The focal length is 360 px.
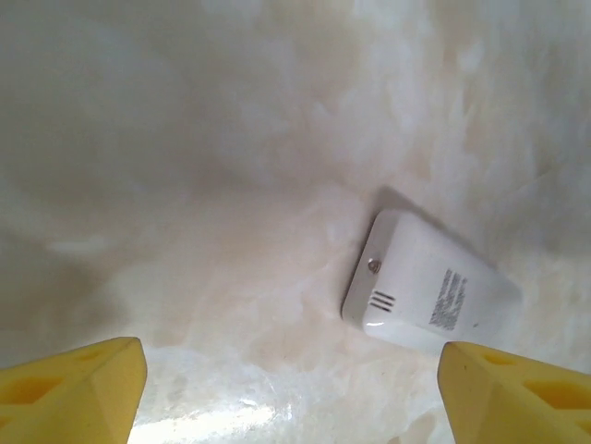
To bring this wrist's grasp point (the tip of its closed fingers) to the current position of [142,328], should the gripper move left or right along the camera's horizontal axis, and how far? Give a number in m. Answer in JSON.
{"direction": "left", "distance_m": 0.045}

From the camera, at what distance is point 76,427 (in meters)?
0.065

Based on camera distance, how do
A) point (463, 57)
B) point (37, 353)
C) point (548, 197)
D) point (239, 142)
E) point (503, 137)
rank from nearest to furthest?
1. point (37, 353)
2. point (239, 142)
3. point (463, 57)
4. point (503, 137)
5. point (548, 197)

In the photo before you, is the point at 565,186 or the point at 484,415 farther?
the point at 565,186

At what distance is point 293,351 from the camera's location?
140 millimetres

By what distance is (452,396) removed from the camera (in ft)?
0.287

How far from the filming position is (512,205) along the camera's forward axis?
225 millimetres

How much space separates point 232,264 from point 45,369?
6.0 centimetres

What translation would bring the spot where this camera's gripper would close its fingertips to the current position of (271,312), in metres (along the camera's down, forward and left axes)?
(-0.002, 0.039, 0.007)

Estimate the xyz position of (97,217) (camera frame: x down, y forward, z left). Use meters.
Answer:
(-0.002, 0.098, 0.052)

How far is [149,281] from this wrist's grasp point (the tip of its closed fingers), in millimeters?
48

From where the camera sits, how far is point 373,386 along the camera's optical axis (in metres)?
0.169

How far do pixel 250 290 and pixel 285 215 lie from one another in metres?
0.029

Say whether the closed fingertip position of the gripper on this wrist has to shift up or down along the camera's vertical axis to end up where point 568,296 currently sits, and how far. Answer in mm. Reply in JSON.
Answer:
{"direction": "down", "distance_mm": 24}

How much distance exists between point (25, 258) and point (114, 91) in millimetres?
49

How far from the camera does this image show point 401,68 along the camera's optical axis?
0.157 m

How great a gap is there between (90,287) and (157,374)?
35 mm

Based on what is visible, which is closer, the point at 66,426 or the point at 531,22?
the point at 66,426

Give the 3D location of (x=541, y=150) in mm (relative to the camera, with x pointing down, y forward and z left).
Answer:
(-50, 239, -168)

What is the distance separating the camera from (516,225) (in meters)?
0.230

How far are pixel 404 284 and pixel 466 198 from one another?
0.260 feet

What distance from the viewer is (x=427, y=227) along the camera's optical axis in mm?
156

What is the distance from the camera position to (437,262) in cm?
15.7

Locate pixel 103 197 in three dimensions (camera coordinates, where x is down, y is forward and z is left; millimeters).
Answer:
(-7, 98, 50)

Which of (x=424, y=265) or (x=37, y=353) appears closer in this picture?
(x=37, y=353)

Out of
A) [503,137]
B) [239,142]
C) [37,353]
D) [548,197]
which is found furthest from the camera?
[548,197]
